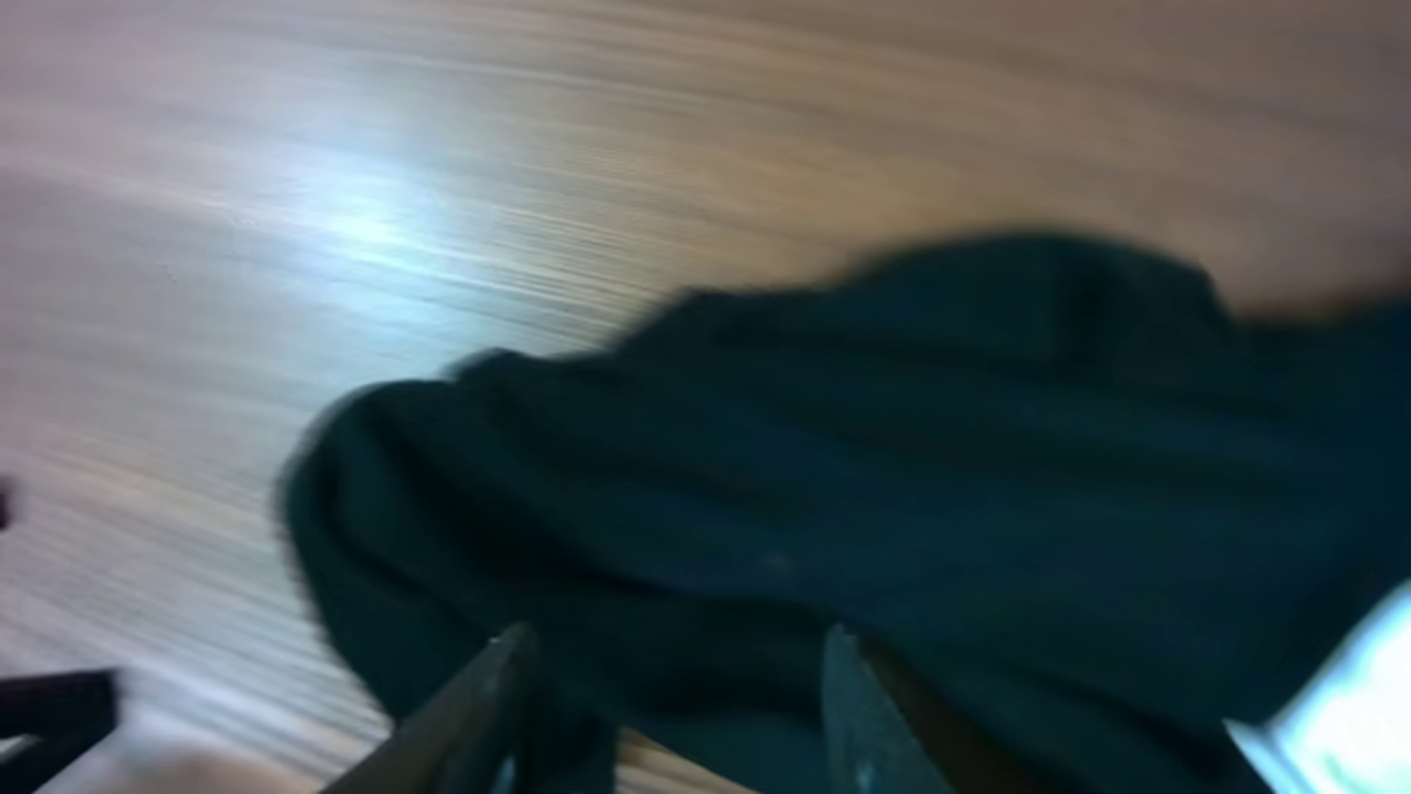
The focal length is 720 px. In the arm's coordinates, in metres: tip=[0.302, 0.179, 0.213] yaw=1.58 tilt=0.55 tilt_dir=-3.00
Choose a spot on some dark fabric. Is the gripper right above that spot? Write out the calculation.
Dark fabric: at (977, 453)
Where the gripper would land: (738, 539)
Offset right in the image ≈ 0.093 m
Offset up in the image ≈ 0.035 m
Image right, in the arm's axes = (cos(yaw), sin(yaw)) = (cos(1.58), sin(1.58)) = (-0.009, 1.000)
Image up, in the arm's axes = (-sin(yaw), cos(yaw)) = (-1.000, -0.009)
Move = offset right × image right + offset up × image up = 0.093 × (-0.009, 1.000) + 0.035 × (-1.000, -0.009) = (-0.036, 0.093) m
Goal = tip + move = (0.302, 0.179) + (-0.036, 0.093) = (0.266, 0.272) m
Distance to move = √((-0.036)² + 0.093²) = 0.100 m
Lined up (within 0.02 m)? 0.100 ≥ 0.02, so no
